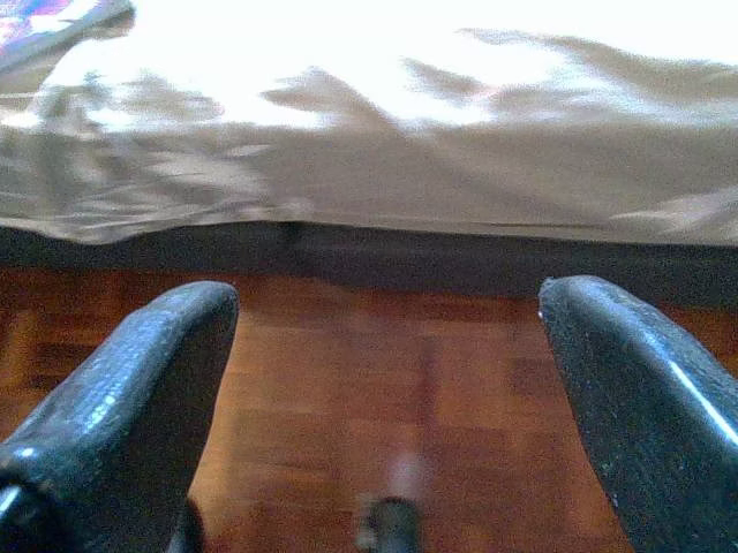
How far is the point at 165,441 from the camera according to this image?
66mm

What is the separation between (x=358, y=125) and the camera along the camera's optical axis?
297mm

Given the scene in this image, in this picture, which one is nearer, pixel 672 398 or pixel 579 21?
pixel 672 398

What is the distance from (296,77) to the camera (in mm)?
285

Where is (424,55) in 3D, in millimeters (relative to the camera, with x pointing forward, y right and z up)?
(279, 33, 130)

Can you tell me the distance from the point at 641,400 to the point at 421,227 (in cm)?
35.2

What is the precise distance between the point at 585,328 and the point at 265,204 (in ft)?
1.115

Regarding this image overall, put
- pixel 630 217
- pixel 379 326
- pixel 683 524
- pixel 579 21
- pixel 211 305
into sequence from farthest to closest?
pixel 379 326, pixel 630 217, pixel 579 21, pixel 211 305, pixel 683 524

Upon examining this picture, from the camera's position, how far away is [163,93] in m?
0.292

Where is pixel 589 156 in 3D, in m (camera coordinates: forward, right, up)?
(0.313, 0.150, 0.077)

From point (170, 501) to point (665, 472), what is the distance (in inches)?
2.82

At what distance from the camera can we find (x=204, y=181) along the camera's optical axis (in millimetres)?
358

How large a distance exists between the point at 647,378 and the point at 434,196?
0.993 feet

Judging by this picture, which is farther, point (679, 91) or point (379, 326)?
point (379, 326)

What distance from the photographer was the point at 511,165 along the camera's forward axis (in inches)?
12.62

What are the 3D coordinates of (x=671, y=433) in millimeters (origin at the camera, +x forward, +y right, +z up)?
(61, 40, -22)

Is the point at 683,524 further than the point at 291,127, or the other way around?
the point at 291,127

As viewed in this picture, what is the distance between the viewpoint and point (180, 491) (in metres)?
0.073

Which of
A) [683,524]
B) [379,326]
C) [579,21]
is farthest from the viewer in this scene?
[379,326]

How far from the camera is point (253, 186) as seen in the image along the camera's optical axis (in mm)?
361

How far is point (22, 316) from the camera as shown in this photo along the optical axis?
834 millimetres

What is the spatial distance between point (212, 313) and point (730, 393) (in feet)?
0.258

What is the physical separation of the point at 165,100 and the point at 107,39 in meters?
0.048
